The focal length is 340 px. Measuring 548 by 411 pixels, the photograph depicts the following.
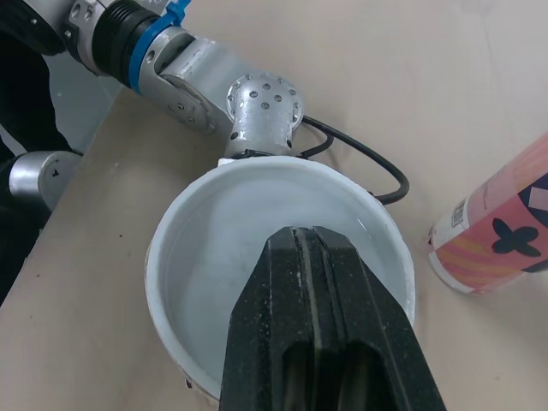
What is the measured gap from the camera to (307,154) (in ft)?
0.926

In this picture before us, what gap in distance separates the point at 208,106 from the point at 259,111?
0.118 ft

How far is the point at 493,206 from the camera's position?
19.3 centimetres

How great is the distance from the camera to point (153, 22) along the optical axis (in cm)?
22.0

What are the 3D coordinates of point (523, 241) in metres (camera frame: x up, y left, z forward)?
(-0.020, -0.137, 0.184)

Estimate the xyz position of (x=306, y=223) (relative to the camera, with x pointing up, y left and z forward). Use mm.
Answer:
(-6, -10, 104)

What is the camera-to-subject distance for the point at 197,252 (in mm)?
99

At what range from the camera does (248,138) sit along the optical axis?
201 mm

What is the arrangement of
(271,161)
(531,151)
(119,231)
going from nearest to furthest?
(271,161) → (531,151) → (119,231)

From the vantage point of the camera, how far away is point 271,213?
10.5cm

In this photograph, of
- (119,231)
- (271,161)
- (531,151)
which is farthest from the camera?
(119,231)

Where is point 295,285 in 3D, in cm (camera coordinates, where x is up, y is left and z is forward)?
(-1.5, -0.4, 6.4)

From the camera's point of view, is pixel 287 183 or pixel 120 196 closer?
pixel 287 183

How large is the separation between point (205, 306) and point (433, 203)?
25.9 centimetres

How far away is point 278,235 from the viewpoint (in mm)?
82

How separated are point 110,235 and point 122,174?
0.055 m

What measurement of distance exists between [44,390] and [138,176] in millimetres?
157

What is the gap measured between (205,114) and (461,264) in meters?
0.204

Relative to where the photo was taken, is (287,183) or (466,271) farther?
(466,271)

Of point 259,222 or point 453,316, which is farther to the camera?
point 453,316

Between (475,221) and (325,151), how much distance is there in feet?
0.433

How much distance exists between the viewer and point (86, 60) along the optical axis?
24.1 cm

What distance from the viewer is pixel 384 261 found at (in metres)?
0.095
